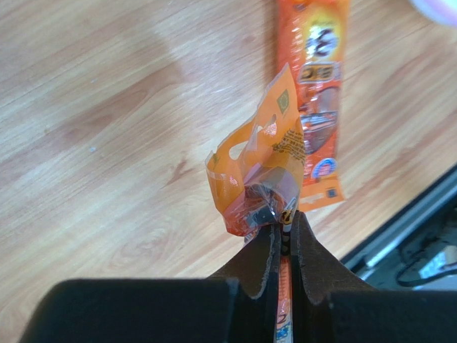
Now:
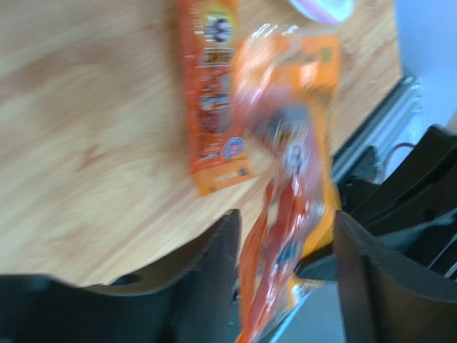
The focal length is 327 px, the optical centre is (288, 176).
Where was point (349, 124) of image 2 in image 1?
out of view
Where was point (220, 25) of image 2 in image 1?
[324, 37]
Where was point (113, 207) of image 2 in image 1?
[198, 218]
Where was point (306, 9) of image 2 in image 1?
[431, 9]
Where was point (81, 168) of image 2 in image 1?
[172, 181]
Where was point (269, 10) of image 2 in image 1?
[386, 10]
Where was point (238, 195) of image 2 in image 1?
[325, 212]
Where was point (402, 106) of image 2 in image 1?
out of view
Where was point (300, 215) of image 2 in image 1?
hidden
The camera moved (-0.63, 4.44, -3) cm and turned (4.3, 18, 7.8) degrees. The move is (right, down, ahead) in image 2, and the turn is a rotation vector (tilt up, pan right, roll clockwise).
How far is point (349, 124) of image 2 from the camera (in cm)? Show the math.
Match in image 1: out of view, so can't triangulate
Estimated depth ≈ 50.8 cm
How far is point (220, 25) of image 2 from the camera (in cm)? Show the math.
Match in image 1: (324, 37)
Lens distortion: small
With the camera's turn undone = (324, 37) rotated by (-4.3, -18, -7.8) degrees = (203, 66)
Disparity in y = 66 − 25 = 41 px
Pixels from centre = 66 − 176 = -110 px
Depth = (focal length × move down − pixels from centre × move ahead) / disparity = (327 × 4.44 − (-110) × (-3)) / 41 = (1451.88 − 330) / 41 = 1121.88 / 41 = 27.4 cm
